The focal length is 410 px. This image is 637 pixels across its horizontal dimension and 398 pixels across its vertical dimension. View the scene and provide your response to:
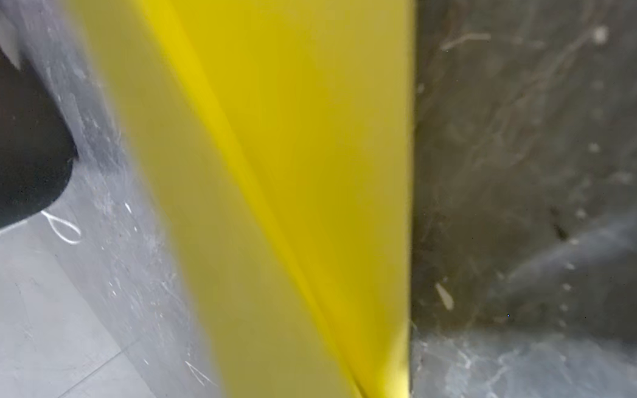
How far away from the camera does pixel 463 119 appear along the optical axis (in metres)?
0.072

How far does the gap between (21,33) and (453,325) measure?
255 millimetres

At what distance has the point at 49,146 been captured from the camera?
248 mm

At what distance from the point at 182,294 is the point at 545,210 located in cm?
22.9

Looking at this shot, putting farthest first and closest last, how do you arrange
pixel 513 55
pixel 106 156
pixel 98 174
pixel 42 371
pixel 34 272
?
pixel 34 272 > pixel 42 371 > pixel 98 174 > pixel 106 156 > pixel 513 55

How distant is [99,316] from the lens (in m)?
0.633

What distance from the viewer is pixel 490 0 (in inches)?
2.35

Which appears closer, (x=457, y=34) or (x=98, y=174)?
(x=457, y=34)

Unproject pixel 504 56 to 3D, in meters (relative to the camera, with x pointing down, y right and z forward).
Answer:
(-0.021, 0.029, 0.062)

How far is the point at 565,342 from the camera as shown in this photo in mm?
77

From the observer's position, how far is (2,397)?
0.650 m

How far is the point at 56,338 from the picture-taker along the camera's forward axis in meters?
0.698

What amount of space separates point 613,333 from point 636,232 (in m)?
0.021

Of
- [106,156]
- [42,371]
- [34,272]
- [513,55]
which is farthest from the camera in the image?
[34,272]

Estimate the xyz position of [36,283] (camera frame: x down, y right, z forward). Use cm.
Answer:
(12.7, -44.5, 72.0)

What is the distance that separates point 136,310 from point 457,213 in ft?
1.215

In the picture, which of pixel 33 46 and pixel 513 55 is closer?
pixel 513 55

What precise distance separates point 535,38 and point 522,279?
0.044 metres

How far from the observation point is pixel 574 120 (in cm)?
5.8

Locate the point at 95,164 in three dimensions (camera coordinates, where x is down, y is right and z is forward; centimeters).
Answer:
(-1.9, -12.6, 25.5)

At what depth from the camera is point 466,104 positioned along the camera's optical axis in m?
0.070

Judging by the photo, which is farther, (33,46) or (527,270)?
(33,46)
